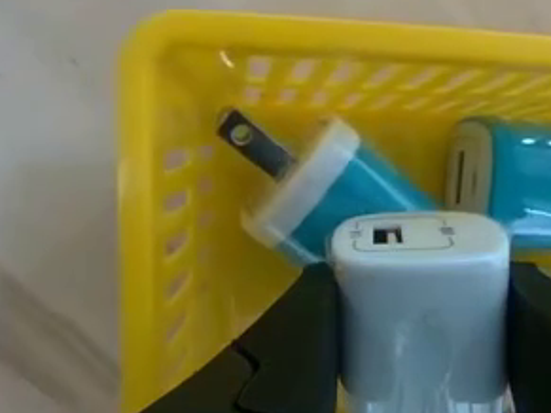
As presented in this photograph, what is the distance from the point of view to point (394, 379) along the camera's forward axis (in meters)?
0.098

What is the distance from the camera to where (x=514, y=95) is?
12.0 cm

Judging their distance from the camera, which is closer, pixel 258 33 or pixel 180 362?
pixel 258 33

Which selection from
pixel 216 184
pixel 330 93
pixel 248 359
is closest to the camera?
pixel 248 359

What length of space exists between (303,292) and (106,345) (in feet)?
0.251

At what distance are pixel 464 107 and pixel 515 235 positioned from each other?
31 mm

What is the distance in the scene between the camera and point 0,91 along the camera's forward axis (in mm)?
144

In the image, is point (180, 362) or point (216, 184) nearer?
point (180, 362)

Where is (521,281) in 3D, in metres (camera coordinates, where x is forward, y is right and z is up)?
(0.092, 0.038, -0.012)

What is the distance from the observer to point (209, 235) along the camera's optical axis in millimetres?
144

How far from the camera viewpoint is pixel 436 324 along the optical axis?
3.76 inches

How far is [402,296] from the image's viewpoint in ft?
0.315

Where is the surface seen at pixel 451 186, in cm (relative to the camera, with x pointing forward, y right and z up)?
(14.5, 4.3, 0.5)

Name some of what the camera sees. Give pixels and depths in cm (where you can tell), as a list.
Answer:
- yellow tray (192, 237)
- white charger block (417, 323): 9.6 cm

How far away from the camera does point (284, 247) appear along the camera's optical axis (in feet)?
0.410

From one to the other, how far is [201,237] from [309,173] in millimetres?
30

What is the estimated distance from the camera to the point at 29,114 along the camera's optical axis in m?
0.145

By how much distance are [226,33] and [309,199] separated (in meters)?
0.040
